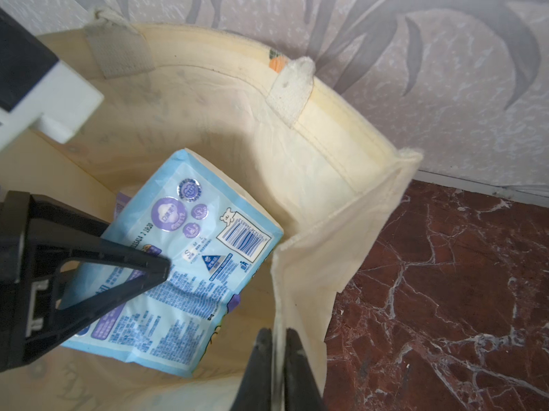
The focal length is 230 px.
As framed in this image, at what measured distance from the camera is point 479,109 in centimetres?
31.7

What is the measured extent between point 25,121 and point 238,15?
0.29m

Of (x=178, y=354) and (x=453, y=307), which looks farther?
(x=453, y=307)

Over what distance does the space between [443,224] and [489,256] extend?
0.244ft

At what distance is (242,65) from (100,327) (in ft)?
0.68

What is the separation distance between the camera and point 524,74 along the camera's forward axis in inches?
10.54

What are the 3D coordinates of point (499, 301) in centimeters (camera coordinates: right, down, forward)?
(32.8, 13.1, 33.4)

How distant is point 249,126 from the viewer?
0.708ft

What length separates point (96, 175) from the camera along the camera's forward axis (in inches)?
10.51

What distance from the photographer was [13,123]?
98mm

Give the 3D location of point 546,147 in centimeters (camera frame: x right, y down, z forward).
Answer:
(39.6, -7.9, 33.5)

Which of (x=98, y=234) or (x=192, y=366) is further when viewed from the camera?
(x=192, y=366)

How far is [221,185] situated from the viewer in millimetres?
165

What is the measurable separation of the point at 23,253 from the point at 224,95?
0.17 metres

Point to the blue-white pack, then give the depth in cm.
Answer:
(203, 249), 17.1 cm

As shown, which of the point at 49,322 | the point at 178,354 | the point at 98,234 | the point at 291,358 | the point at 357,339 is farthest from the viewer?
the point at 357,339

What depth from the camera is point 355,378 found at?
31.1 centimetres

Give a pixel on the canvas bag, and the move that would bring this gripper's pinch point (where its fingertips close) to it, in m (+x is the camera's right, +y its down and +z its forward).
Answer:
(328, 170), offset (0.033, -0.072, 0.053)

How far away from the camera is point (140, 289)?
0.15 m
